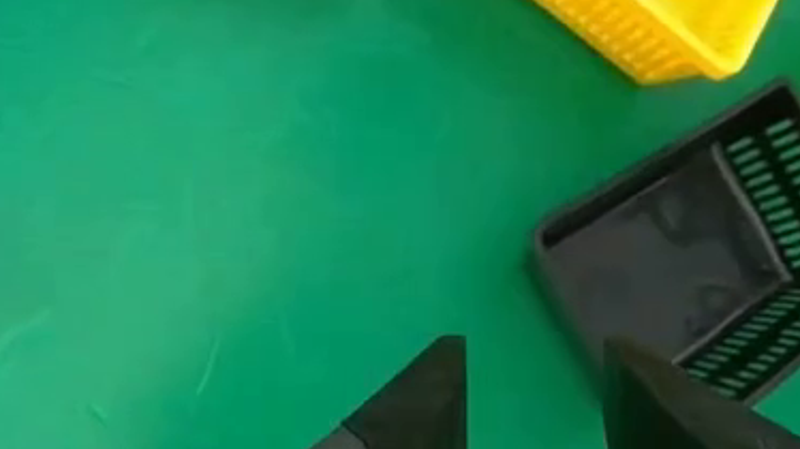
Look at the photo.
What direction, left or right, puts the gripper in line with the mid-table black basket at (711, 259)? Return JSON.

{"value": "right"}

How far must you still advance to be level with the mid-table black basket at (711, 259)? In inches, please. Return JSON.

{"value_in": 9.4}

